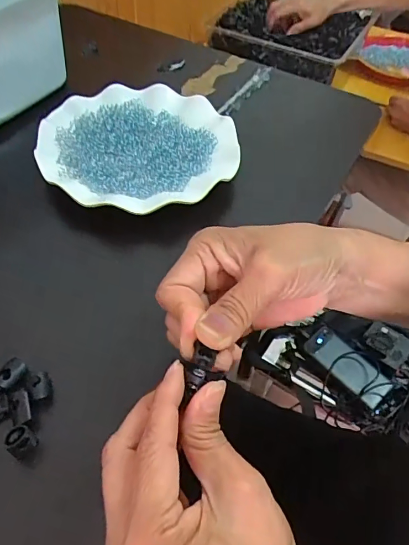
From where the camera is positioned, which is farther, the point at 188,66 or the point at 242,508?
the point at 188,66

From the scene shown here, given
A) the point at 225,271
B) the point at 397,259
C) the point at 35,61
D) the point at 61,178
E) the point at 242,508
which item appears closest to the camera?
the point at 242,508

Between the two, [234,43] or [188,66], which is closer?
[188,66]

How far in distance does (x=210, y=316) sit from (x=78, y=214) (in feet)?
0.697

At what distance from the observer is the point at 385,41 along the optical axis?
1056mm

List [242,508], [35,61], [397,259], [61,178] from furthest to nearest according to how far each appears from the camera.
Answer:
[35,61] → [61,178] → [397,259] → [242,508]

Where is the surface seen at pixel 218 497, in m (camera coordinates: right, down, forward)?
(0.006, 0.100, 0.194)

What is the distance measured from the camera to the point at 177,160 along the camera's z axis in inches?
15.75

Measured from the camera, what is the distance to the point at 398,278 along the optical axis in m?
0.295

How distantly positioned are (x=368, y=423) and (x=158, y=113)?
55.4 cm

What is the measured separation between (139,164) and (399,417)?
0.557 m

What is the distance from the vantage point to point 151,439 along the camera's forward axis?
0.645 ft

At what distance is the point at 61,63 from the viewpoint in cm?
49.3

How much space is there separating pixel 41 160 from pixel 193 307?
23.3 cm

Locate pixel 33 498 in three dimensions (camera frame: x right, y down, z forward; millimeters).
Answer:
(-107, 142, 274)

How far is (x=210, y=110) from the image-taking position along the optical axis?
44.3 centimetres

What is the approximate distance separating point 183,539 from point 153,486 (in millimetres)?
23

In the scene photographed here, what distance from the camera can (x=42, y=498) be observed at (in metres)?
0.276

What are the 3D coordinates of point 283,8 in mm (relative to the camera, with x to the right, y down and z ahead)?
(152, -506, 836)

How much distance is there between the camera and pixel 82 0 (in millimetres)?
867

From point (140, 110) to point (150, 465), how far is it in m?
0.354

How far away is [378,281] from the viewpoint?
28.9 centimetres

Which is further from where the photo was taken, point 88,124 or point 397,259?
point 88,124
